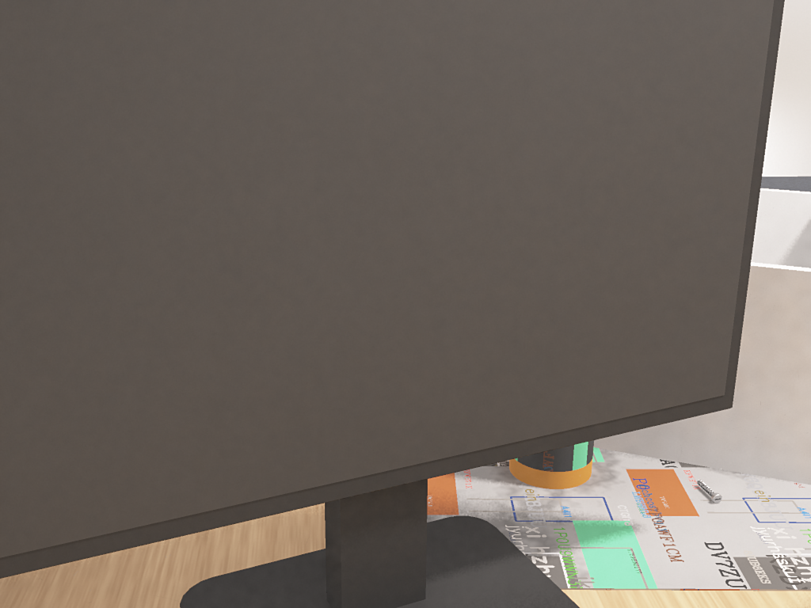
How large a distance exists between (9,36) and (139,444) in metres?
0.20

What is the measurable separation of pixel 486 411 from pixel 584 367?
0.224 feet

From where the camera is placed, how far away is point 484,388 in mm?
544

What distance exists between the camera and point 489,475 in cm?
75.3

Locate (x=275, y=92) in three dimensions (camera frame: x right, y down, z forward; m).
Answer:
(-0.060, -0.098, 0.441)

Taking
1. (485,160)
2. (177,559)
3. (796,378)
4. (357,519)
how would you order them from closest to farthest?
(485,160) < (357,519) < (177,559) < (796,378)

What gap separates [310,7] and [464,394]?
0.23 meters

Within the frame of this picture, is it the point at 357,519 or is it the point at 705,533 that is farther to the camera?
the point at 705,533

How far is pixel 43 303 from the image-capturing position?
424mm

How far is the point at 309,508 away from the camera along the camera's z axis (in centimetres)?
70.6

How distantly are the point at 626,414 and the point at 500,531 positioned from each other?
0.13 meters

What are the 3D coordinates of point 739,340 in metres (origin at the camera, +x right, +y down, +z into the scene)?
(0.218, 0.024, 0.625)

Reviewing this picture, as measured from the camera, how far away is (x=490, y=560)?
0.62 m

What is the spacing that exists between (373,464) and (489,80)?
0.21 m

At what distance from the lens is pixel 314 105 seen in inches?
17.76

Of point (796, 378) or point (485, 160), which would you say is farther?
point (796, 378)

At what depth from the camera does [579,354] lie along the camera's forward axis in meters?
0.57

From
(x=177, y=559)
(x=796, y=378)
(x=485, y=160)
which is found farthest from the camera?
(x=796, y=378)

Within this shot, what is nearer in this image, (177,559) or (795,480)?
(177,559)

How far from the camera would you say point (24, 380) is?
1.410ft

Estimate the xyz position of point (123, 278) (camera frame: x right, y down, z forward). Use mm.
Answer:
(-128, -12, 436)

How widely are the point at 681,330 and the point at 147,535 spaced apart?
339 millimetres

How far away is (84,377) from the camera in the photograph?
0.44 m
